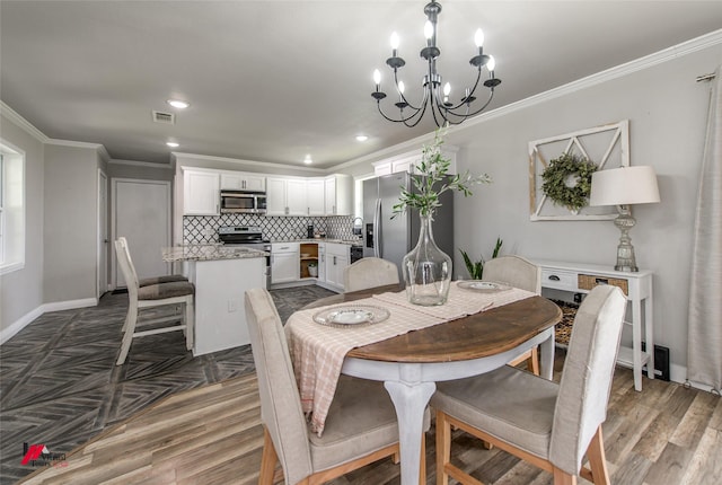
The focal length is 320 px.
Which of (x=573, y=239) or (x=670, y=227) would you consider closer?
(x=670, y=227)

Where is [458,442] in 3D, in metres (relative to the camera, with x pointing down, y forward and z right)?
(1.11, 1.78, 0.54)

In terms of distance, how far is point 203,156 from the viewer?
5566 mm

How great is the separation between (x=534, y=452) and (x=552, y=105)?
3081 millimetres

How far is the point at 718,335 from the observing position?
2.16m

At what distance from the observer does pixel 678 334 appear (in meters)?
2.41

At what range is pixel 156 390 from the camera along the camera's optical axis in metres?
2.37

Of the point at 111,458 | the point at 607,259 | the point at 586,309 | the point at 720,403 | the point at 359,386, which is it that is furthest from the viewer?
the point at 607,259

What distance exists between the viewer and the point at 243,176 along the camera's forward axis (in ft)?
18.7

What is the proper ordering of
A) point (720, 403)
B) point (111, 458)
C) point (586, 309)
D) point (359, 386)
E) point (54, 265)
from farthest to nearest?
1. point (54, 265)
2. point (720, 403)
3. point (111, 458)
4. point (359, 386)
5. point (586, 309)

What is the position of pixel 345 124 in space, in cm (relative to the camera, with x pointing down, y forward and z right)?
(-145, 396, -19)

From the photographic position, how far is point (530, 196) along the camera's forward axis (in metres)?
3.22

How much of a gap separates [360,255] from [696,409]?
377cm

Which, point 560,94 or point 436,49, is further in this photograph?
point 560,94

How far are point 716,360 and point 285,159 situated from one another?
5.81m

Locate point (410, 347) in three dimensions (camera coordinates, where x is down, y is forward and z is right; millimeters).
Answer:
(356, 1087, 166)

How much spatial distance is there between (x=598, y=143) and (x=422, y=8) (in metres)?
1.97

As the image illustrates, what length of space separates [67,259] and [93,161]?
149 centimetres

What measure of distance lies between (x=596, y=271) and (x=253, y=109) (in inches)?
139

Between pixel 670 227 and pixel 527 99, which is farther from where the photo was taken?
pixel 527 99

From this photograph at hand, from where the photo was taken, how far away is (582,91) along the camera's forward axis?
285 cm

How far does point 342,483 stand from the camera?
151cm

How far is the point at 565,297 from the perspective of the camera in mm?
3088
